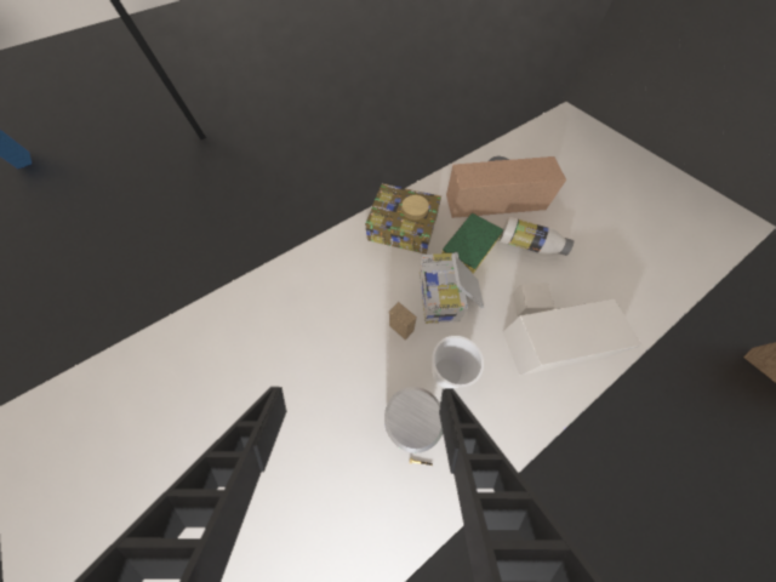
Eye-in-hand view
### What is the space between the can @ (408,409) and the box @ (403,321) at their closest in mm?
about 89 millimeters

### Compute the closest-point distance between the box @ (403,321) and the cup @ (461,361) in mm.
about 50 millimeters

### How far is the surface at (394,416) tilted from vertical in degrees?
about 89°

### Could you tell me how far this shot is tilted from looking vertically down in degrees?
about 27°

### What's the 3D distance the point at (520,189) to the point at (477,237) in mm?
about 118 millimeters

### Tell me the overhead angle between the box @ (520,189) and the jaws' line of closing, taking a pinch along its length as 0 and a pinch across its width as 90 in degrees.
about 6°

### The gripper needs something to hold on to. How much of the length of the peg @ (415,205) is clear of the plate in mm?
about 12 millimeters

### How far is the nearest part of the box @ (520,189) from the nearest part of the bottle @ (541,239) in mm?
about 35 millimeters

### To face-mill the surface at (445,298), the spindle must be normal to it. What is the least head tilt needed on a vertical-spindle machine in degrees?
about 0°

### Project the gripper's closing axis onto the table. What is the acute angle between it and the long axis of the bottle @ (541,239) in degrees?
about 21°

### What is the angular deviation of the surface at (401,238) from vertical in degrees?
about 1°

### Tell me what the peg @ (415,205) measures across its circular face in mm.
about 48 millimeters

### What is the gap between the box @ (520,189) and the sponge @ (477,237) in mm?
about 11 millimeters

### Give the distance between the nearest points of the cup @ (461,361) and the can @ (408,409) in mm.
about 28 millimeters

